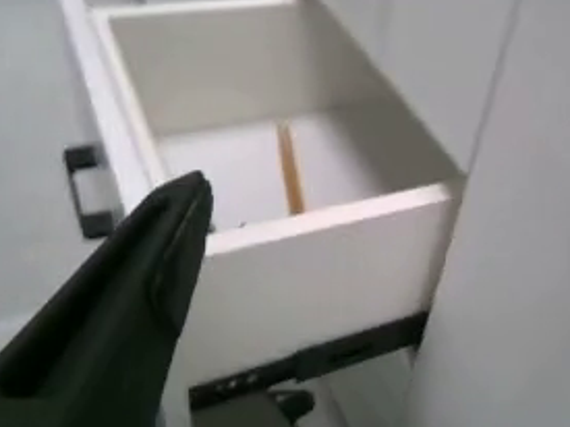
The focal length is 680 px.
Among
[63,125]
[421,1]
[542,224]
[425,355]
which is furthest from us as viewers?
[63,125]

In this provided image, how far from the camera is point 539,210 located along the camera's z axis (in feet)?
1.169

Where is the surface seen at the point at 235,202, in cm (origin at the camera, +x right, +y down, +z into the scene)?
(-4.6, -1.0, 66.8)

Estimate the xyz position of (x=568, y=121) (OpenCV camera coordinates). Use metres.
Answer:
(0.141, -0.046, 0.319)

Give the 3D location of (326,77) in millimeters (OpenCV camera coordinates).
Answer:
(46, -149, 753)

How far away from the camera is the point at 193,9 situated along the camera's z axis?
0.659m

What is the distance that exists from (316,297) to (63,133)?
0.987 meters

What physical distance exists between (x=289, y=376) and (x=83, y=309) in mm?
460

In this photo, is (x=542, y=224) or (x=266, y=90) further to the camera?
(x=266, y=90)

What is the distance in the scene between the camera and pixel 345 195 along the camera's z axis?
2.211 ft

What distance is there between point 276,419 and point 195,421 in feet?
0.229

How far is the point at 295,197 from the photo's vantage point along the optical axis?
0.669 meters

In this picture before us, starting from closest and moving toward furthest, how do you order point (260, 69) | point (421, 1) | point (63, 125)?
point (421, 1) → point (260, 69) → point (63, 125)

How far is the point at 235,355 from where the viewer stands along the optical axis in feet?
1.654

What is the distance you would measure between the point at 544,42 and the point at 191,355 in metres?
0.311

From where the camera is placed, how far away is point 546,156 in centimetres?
34.3

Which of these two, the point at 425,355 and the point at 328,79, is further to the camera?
the point at 328,79

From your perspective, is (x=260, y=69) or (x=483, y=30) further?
(x=260, y=69)

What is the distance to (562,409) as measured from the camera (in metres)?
0.372

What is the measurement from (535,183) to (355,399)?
465 millimetres

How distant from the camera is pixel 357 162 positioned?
2.325 ft

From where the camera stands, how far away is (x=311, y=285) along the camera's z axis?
0.481 metres

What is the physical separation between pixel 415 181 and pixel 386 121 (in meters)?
0.102
